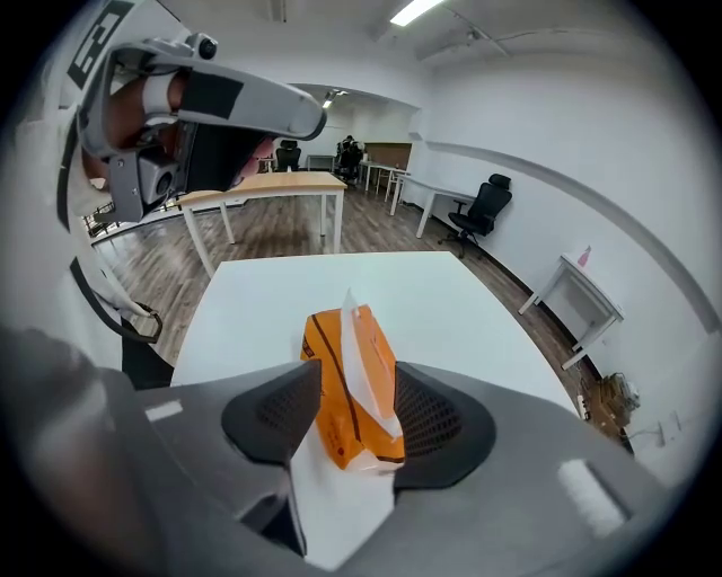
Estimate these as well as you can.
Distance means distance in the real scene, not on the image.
(1) What is the Euclidean distance between the spot at pixel (434, 220) and the spot at pixel (397, 329)? Answer in a sentence.
Solution: Measured point to point, the spot at pixel (434, 220) and the spot at pixel (397, 329) are 3.07 m apart.
(2) Let me know the depth of the spot at pixel (386, 167). Answer in a sentence.
Solution: The spot at pixel (386, 167) appears at a camera distance of 3.06 m.
(3) depth from camera for the spot at pixel (516, 225)
Answer in a sentence.
Solution: The spot at pixel (516, 225) appears at a camera distance of 1.53 m.
(4) Please compute the straight-line distance between the spot at pixel (516, 225) and the spot at pixel (422, 234). Answer in a sentence.
Solution: Between the spot at pixel (516, 225) and the spot at pixel (422, 234), the distance is 1.20 m.
(5) depth from camera for the spot at pixel (494, 363)
Answer in a sentence.
Solution: Looking through the camera, the spot at pixel (494, 363) is about 0.20 m away.
(6) Of the spot at pixel (447, 237) and the spot at pixel (397, 329), which has the smaller depth? Answer in a sentence.
Solution: In the depth comparison of the spot at pixel (447, 237) and the spot at pixel (397, 329), the closer one is the spot at pixel (397, 329).
